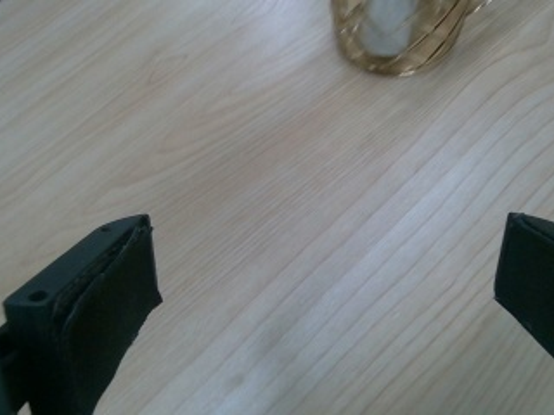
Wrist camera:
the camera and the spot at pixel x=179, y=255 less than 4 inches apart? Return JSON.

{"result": false}

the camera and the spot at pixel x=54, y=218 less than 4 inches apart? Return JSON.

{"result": false}

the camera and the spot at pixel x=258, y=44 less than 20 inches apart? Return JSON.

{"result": true}

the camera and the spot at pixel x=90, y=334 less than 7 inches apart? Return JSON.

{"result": true}

